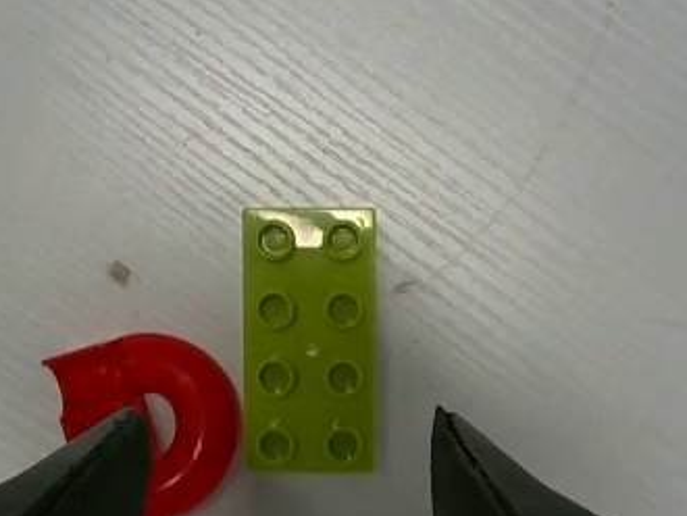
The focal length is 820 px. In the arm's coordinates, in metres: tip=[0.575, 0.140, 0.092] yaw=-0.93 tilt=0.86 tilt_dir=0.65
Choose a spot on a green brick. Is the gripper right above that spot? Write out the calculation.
Green brick: at (311, 259)
Spot straight below the gripper: (298, 404)
Gap right in the image ≈ 0.003 m
Gap up in the image ≈ 0.034 m
Image right, in the arm's axes = (cos(yaw), sin(yaw)) = (cos(-0.93), sin(-0.93)) = (0.598, -0.802)
Image up, in the arm's axes = (-sin(yaw), cos(yaw)) = (0.802, 0.598)
Move = gap right × image right + gap up × image up = 0.003 × (0.598, -0.802) + 0.034 × (0.802, 0.598) = (0.029, 0.018) m
Target = tip + move = (0.575, 0.140) + (0.029, 0.018) = (0.604, 0.158) m
Length of the move = √(0.029² + 0.018²) = 0.034 m
Lined up (within 0.02 m)? 0.034 ≥ 0.02, so no
